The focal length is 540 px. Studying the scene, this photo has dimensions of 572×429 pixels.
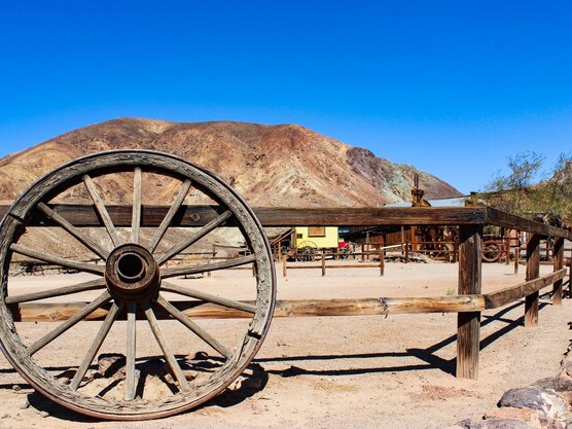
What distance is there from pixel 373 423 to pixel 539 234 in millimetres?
5299

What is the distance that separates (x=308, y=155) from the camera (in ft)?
256

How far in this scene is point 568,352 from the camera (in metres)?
4.53

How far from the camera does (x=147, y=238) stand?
30.9 meters

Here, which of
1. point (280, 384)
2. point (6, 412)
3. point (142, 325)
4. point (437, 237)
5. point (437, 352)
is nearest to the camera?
point (6, 412)

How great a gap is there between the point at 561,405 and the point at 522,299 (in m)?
8.40

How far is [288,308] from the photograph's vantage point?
171 inches

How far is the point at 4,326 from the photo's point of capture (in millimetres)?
3643

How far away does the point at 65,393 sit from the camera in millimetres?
3508

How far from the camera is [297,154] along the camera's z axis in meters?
76.9

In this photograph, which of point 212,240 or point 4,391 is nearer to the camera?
point 4,391

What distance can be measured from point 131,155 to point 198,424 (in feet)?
6.05

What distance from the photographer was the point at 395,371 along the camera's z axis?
16.0 ft

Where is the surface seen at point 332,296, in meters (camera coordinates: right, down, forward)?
(1.00, 1.76, 11.61)

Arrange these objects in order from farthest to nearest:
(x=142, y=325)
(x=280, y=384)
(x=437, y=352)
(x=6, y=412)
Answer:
(x=142, y=325) → (x=437, y=352) → (x=280, y=384) → (x=6, y=412)

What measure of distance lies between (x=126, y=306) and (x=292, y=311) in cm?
128

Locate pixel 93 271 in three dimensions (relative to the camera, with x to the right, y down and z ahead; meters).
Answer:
(-1.39, 0.41, 3.96)

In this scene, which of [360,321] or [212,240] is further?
[212,240]

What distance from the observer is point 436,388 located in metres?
4.32

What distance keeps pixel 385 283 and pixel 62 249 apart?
713 inches

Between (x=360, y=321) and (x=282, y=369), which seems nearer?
(x=282, y=369)

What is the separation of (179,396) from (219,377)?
11.1 inches

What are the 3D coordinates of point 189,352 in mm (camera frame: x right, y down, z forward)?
(-988, 1417, 5622)
